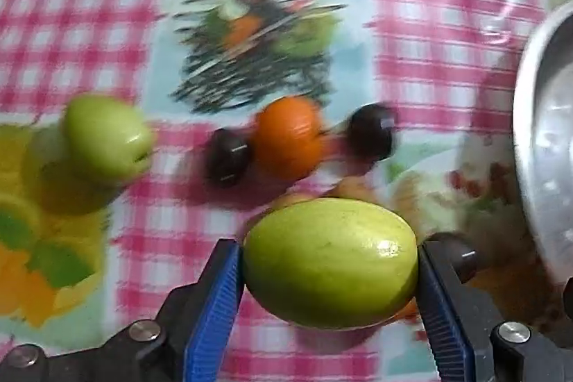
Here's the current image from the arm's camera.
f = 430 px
would the dark fruit at (372, 128) be more than 1.2 cm across -> yes
